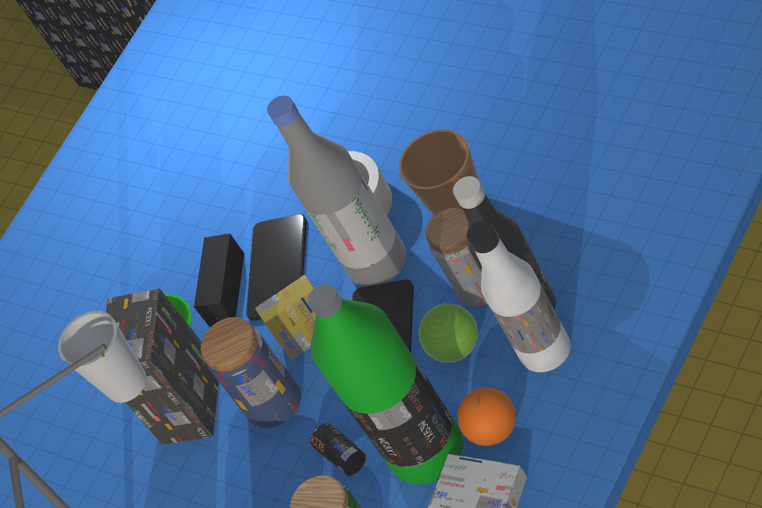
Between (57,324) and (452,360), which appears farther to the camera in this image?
(57,324)

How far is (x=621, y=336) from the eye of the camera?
2273 millimetres

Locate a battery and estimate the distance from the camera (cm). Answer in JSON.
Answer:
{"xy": [338, 449], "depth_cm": 228.0}

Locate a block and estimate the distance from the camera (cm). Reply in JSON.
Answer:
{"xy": [219, 279], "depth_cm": 247.2}

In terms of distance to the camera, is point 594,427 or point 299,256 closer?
point 594,427

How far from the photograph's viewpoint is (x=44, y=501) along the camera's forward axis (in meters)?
2.430

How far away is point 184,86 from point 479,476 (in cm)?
80.7

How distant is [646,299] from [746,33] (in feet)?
1.257

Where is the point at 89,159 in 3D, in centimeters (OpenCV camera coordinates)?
(-38.8, -12.5, 273.6)

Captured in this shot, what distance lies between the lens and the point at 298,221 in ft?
8.299

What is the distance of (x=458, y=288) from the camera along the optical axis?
7.673 feet

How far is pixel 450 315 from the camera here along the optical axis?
7.535 feet

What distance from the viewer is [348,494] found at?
2155 mm

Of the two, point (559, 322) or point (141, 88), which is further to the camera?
point (141, 88)

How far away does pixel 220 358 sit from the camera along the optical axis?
2.273 metres

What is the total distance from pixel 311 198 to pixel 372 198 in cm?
8.9

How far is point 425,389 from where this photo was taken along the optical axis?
217.1cm

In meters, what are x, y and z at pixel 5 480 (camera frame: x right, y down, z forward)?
(-0.451, 0.272, 2.470)

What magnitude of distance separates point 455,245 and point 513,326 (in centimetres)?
12.2
